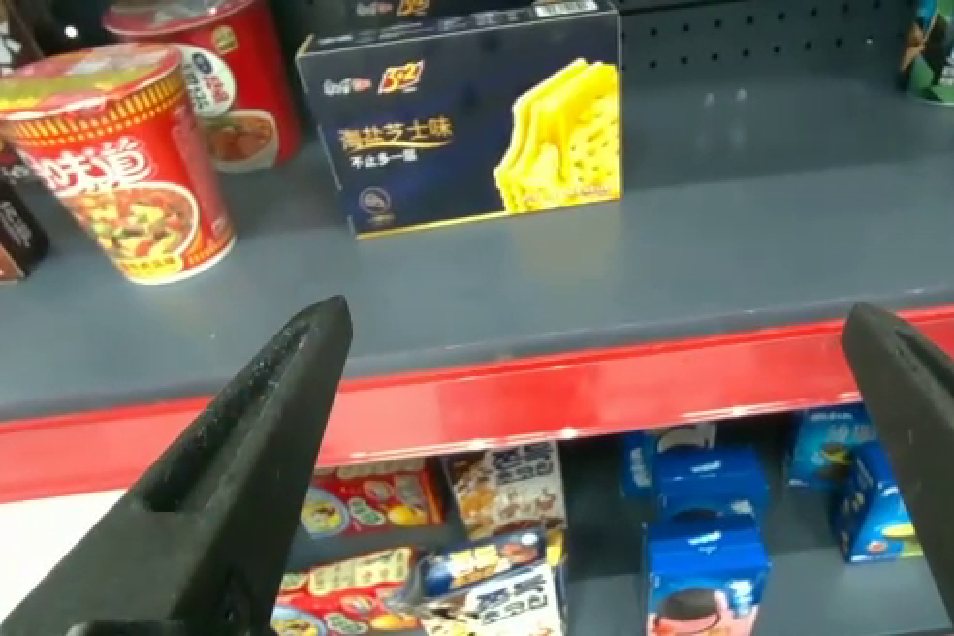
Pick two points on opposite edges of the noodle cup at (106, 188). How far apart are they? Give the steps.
Physical size: about 11.3 cm
Opposite edges: (66, 55), (135, 281)
Size in the image = sqrt((135 - 66)^2 + (281 - 55)^2) = 236 px
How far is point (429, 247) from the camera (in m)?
0.339
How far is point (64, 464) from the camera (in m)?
0.273
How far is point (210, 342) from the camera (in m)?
0.295
